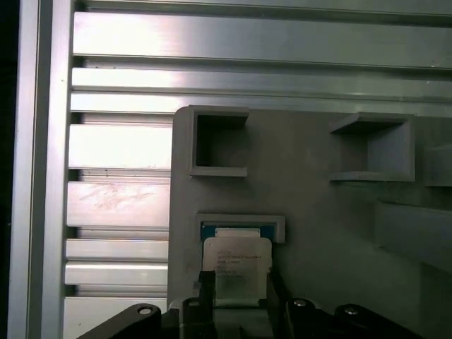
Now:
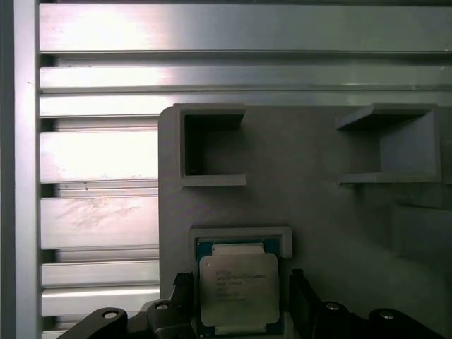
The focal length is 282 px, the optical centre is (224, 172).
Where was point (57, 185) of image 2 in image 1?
[81, 171]
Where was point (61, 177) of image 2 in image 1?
[85, 164]
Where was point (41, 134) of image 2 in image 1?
[71, 126]
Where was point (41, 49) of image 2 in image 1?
[74, 51]
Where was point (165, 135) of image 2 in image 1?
[179, 132]
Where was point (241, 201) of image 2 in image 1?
[242, 192]
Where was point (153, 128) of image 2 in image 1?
[168, 125]
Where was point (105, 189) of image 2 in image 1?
[124, 176]
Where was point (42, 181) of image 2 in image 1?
[69, 166]
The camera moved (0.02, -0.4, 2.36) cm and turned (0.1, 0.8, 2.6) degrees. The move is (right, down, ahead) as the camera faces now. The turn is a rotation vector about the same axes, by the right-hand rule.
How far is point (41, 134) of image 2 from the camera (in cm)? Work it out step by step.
Same point in image 1: (71, 126)
Lens distortion: small
Without the rotation = (71, 126) rotated by (-0.1, -0.8, -2.6) degrees = (64, 133)
Disparity in x = 64 - 41 = 23 px
Pixels from centre = 64 - 224 = -160 px
Depth = (focal length * move right - pixels from centre * move ahead) / disparity = (282 * 0.02 - (-160) * 2.36) / 23 = (5.64 - (-377.6)) / 23 = 383.24 / 23 = 16.7 cm
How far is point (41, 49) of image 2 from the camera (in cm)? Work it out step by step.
Same point in image 1: (74, 51)
Lens distortion: small
Without the rotation = (74, 51) rotated by (-0.1, -0.8, -2.6) degrees = (64, 58)
Disparity in x = 64 - 41 = 23 px
Pixels from centre = 64 - 224 = -160 px
Depth = (focal length * move right - pixels from centre * move ahead) / disparity = (282 * 0.02 - (-160) * 2.36) / 23 = (5.64 - (-377.6)) / 23 = 383.24 / 23 = 16.7 cm
